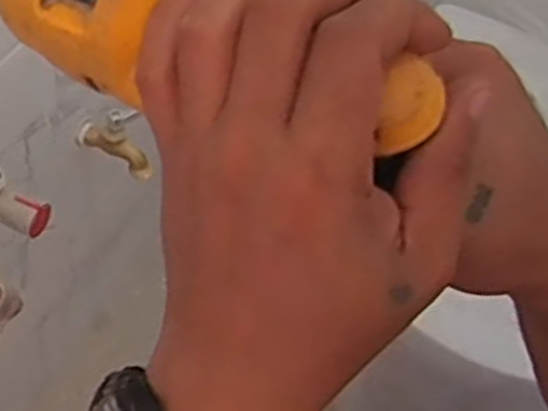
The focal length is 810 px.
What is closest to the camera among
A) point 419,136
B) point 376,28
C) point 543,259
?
point 376,28

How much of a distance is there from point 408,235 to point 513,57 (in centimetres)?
73.6

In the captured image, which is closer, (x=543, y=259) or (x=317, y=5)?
(x=317, y=5)

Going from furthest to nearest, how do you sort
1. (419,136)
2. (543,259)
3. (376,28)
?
(543,259) → (419,136) → (376,28)

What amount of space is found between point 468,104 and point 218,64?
8.0cm

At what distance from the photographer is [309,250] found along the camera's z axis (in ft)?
0.742

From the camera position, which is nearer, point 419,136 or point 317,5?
point 317,5

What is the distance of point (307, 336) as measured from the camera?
0.793 feet

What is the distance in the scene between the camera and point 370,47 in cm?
22.1

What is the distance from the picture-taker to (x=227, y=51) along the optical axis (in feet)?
0.762

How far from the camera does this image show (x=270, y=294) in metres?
0.238

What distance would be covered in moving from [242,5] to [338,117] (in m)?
0.043

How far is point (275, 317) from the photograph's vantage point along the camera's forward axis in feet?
0.791

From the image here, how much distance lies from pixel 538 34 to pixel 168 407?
754mm

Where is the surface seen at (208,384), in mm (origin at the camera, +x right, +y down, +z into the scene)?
(-21, 56, 259)

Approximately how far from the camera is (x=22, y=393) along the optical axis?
955 mm

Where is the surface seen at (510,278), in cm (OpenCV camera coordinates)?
(8.5, 2.6, 30.3)

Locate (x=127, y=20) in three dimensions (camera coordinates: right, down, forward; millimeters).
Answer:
(-47, -59, 255)

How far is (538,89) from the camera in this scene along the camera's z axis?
937mm

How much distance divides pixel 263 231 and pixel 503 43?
76.9 cm

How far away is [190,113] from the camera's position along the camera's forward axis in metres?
0.244
